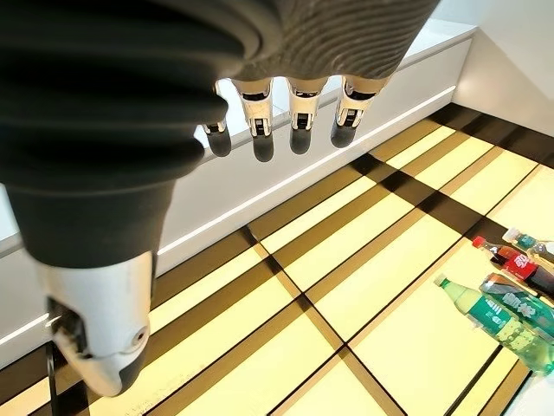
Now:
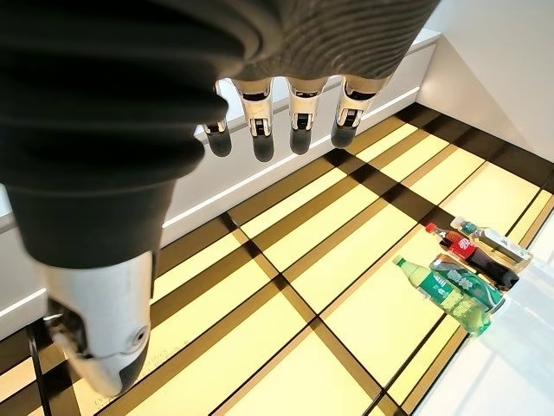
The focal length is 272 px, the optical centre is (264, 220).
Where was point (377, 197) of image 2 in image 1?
[412, 207]
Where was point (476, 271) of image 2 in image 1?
[537, 294]
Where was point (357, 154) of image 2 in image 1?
[388, 161]
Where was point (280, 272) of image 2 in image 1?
[302, 292]
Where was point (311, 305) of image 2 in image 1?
[337, 331]
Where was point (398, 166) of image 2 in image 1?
[435, 173]
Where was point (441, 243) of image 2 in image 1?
[493, 260]
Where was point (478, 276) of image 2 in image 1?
[540, 300]
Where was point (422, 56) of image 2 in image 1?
[457, 52]
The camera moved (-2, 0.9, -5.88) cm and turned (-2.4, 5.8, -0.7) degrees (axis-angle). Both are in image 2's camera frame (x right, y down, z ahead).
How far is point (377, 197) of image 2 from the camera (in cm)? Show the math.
Same point in image 1: (412, 207)
Lens distortion: small
With the camera's turn undone = (412, 207) rotated by (2.4, -5.8, 0.7) degrees = (379, 198)
Parallax in x = 379 - 377 = 2 px, too small to triangulate
Estimated depth ~ 103.9 cm
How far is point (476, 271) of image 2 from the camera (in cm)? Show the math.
Same point in image 1: (537, 294)
Lens distortion: small
With the camera's turn undone = (537, 294) rotated by (2.4, -5.8, 0.7) degrees = (484, 279)
Parallax in x = 484 - 476 = 8 px, too small to triangulate
Estimated depth ~ 66.3 cm
